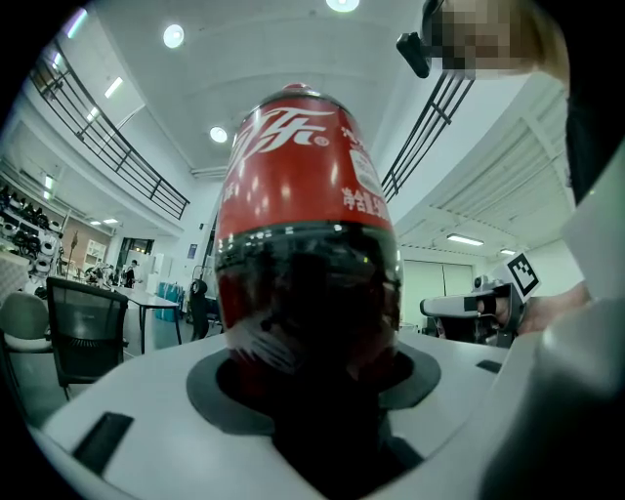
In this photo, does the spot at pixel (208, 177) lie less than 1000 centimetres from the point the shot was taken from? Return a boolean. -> True
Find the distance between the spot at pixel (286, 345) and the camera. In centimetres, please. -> The camera is 7.1 centimetres from the spot at pixel (286, 345).
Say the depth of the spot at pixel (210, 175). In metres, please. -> Looks like 4.020 metres.
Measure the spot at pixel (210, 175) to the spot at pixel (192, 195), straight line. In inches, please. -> Somewhere around 36.0 inches.
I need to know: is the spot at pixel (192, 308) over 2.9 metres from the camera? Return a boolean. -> False
